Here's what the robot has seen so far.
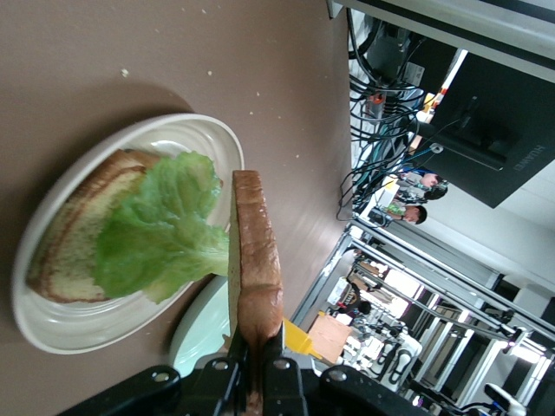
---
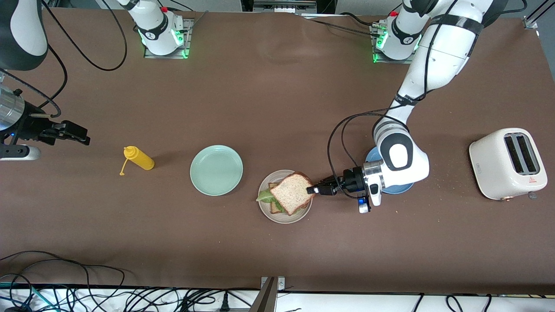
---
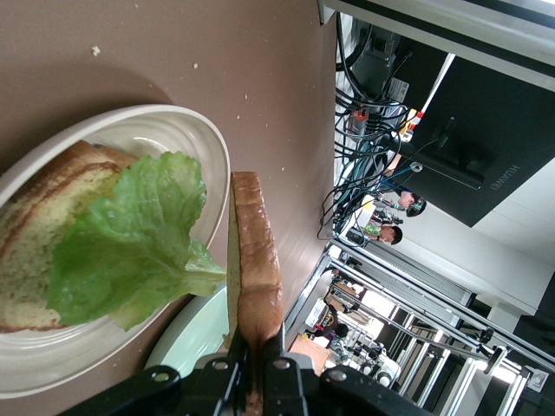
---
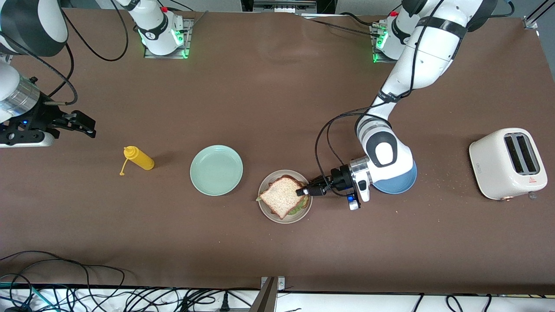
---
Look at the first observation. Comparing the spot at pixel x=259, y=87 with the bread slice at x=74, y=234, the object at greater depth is the spot at pixel x=259, y=87.
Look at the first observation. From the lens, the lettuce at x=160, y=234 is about 23 cm away.
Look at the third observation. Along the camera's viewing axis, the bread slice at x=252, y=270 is 14 cm out.
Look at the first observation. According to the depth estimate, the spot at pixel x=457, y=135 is 93 cm from the camera.
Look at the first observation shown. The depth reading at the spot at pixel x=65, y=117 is 17 cm.
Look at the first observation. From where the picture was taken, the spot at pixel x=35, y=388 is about 26 cm away.
